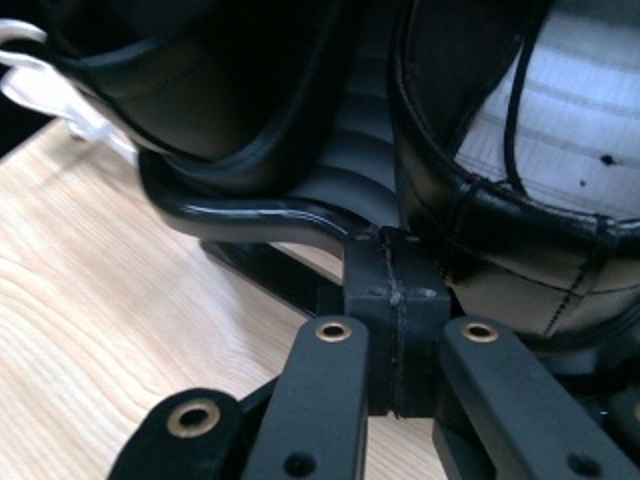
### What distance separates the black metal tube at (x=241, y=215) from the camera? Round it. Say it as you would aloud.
Twenty centimetres.

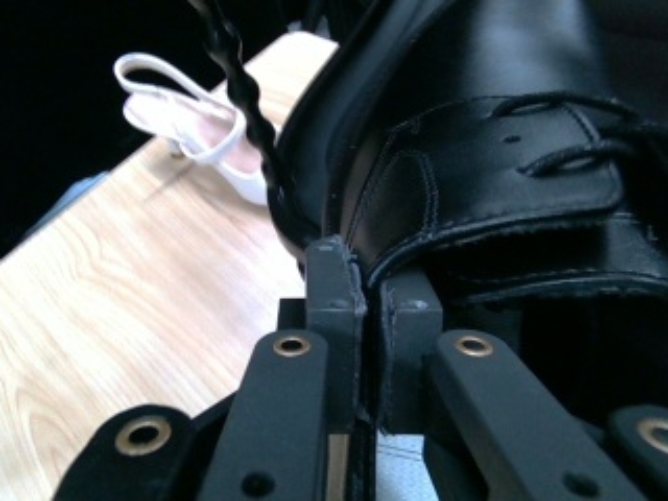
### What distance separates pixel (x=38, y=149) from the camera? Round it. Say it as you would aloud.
Seventy-two centimetres.

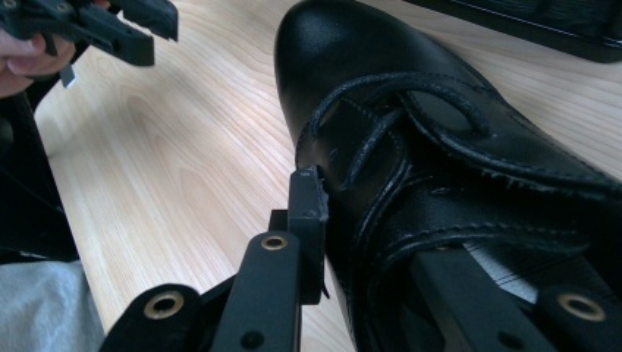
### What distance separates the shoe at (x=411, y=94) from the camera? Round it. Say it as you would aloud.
Ten centimetres.

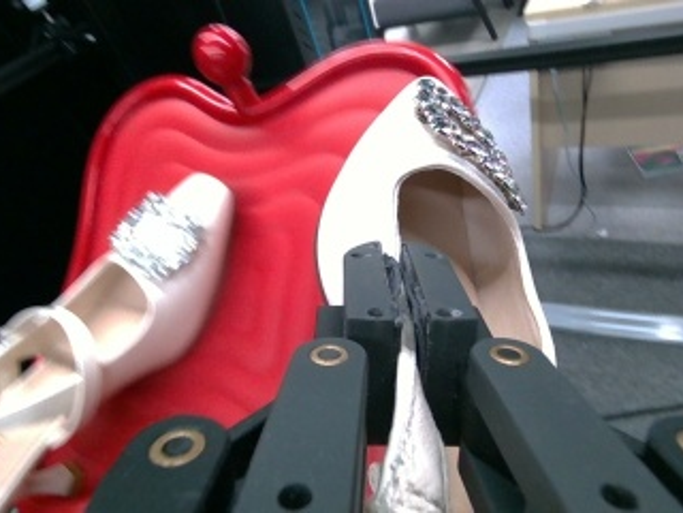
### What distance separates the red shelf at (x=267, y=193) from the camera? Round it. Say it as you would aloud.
Twenty-eight centimetres.

